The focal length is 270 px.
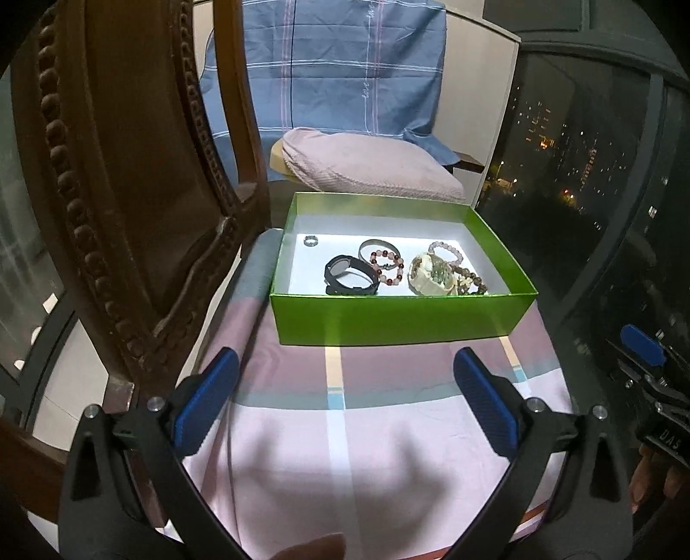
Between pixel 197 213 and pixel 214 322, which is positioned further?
pixel 214 322

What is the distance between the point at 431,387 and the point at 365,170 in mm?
358

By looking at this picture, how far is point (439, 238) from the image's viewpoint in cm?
41.5

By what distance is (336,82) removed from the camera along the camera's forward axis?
0.804 meters

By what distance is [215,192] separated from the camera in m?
0.218

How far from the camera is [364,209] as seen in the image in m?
0.378

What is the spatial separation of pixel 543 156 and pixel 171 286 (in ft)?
3.882

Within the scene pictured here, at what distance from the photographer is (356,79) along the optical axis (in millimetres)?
805

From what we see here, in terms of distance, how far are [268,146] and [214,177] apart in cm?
66.6

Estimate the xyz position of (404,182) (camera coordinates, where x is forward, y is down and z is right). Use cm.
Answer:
(42.6, -15.5, 10.2)

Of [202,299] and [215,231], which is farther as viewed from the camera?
[215,231]

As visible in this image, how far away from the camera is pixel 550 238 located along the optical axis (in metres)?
0.762

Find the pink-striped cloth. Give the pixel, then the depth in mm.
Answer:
[388,453], 179 mm

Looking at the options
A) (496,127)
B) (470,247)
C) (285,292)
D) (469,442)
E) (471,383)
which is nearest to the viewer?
(471,383)

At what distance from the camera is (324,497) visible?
147 millimetres

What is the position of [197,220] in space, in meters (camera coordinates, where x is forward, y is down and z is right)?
(0.192, -0.044, -0.122)

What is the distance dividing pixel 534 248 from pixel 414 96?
760mm

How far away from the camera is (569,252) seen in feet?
2.169
